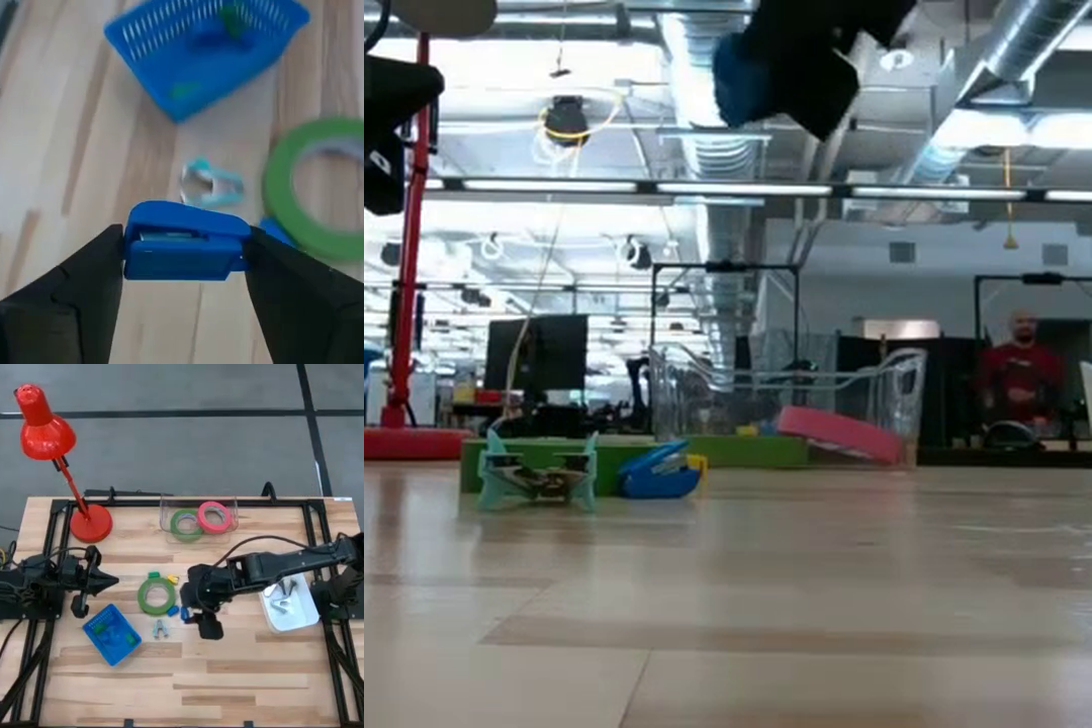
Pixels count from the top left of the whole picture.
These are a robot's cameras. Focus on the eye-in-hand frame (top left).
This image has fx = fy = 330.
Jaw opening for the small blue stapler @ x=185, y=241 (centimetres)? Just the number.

2.3

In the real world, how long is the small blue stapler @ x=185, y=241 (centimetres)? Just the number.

3.6

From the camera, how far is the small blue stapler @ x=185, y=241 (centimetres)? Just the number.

9.7

